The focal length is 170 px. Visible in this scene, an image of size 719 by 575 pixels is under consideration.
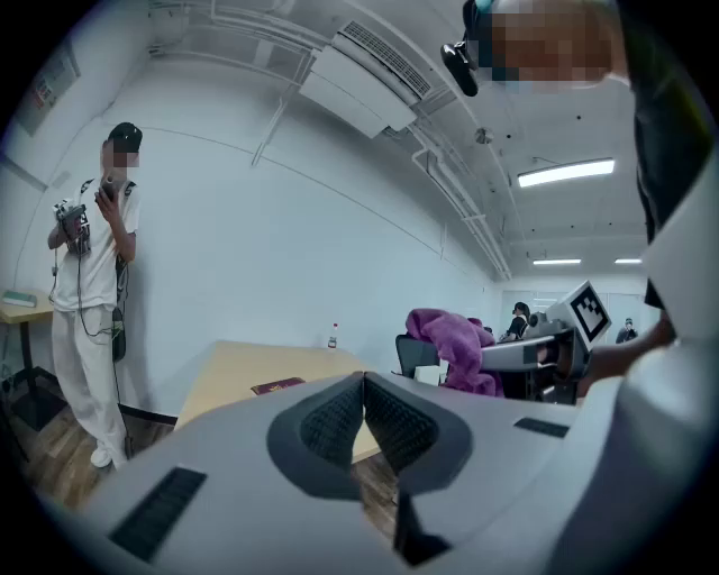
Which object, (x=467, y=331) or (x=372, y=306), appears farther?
(x=372, y=306)

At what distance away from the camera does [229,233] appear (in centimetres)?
97.9

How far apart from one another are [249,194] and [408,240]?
1728 millimetres

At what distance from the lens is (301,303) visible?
1286 millimetres

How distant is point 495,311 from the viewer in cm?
428.6

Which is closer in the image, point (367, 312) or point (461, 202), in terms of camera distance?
point (367, 312)

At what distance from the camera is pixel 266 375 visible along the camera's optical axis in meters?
0.690

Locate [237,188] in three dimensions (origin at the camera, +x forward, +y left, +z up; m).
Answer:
(0.981, 0.874, 0.731)

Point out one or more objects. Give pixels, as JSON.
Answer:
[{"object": "book", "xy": [276, 386]}]

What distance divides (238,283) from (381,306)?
4.297 feet

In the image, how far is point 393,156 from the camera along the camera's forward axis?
1887 mm

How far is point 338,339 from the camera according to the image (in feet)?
4.834

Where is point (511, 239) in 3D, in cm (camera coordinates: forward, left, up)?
(353.1, -415.1, 129.5)

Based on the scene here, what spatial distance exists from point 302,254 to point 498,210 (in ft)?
13.893

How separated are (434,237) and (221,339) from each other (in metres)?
2.754

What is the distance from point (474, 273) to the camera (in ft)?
11.052

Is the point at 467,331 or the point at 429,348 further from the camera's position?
the point at 429,348

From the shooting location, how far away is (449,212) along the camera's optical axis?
8.947 feet
